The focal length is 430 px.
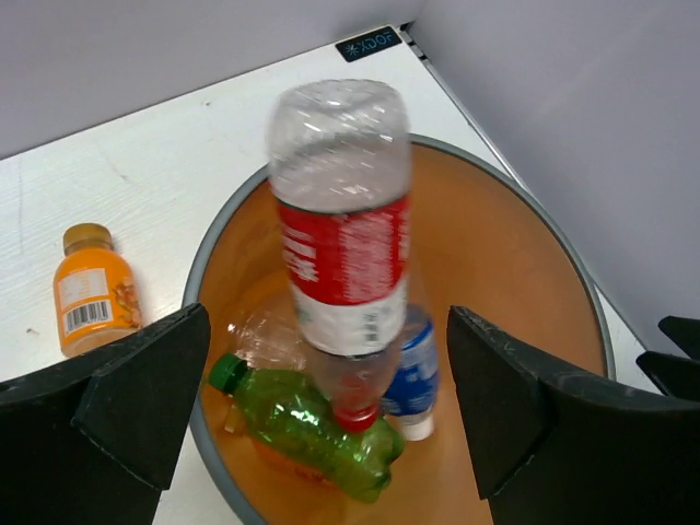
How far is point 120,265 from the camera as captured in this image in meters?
0.369

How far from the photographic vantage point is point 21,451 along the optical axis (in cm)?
6.4

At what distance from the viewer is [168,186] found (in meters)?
0.460

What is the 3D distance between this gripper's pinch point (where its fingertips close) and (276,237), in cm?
17.3

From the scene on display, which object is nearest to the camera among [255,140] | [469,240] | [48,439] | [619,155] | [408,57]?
[48,439]

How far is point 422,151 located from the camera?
26.3 centimetres

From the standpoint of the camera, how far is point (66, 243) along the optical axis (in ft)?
1.224

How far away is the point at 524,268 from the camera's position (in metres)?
0.294

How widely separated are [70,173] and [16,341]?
0.172 m

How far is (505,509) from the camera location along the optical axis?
0.095 meters

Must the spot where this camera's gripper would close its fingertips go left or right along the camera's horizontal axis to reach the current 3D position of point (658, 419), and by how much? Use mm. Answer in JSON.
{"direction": "right", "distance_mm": 42}

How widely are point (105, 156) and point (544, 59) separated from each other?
548 millimetres

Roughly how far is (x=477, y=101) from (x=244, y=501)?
2.153 feet

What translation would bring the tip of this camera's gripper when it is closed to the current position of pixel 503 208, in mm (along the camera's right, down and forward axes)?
(112, -55, 131)

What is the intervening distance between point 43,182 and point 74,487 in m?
0.442

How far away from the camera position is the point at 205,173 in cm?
47.8

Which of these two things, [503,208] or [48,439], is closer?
[48,439]

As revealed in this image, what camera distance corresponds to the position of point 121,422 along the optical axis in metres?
0.092

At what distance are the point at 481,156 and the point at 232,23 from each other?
0.369 meters

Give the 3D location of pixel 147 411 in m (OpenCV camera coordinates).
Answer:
(-0.047, 0.035, 0.104)

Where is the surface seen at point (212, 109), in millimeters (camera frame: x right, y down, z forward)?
(-152, -185, 505)

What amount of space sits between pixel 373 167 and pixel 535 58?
1.752 feet

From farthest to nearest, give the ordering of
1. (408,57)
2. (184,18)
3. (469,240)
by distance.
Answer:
(408,57) → (184,18) → (469,240)

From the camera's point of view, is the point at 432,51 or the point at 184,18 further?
the point at 432,51

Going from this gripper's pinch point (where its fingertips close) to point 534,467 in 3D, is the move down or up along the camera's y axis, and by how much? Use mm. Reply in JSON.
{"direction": "down", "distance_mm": 21}

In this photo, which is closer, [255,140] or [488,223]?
[488,223]

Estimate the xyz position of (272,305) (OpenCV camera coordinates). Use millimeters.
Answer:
(-65, 37, 405)
